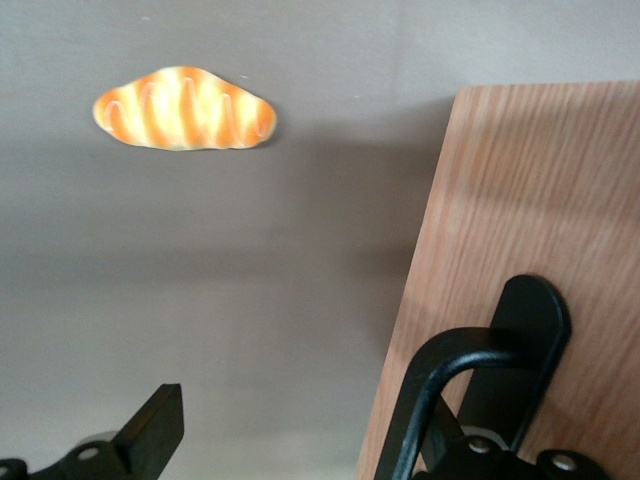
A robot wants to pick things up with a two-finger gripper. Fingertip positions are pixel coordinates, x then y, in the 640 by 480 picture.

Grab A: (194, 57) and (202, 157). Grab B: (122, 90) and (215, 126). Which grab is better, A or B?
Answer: A

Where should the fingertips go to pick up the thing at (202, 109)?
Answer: [[187, 53], [194, 160]]

